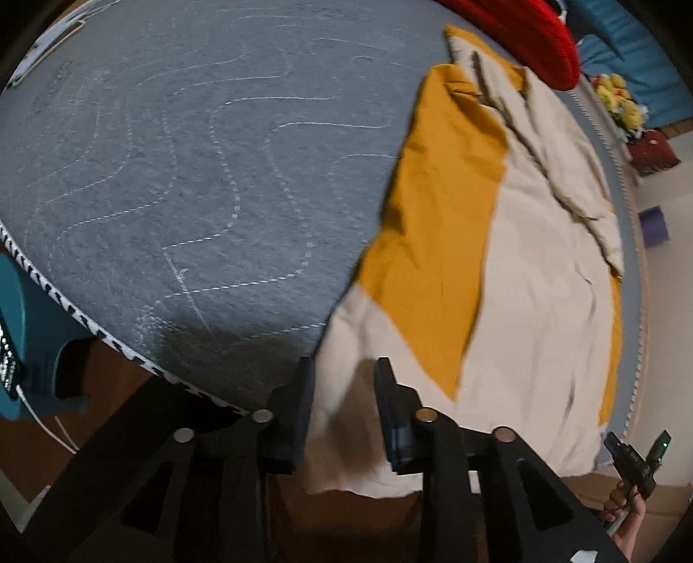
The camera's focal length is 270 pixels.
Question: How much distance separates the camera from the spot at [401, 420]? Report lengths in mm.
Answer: 74

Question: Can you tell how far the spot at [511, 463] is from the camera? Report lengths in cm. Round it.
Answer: 5

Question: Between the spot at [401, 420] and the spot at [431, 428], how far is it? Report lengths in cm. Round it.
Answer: 1

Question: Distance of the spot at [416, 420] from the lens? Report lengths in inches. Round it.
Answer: 3

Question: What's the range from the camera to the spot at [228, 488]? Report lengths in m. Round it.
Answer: 0.04

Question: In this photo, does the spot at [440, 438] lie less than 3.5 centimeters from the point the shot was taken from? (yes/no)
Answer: No

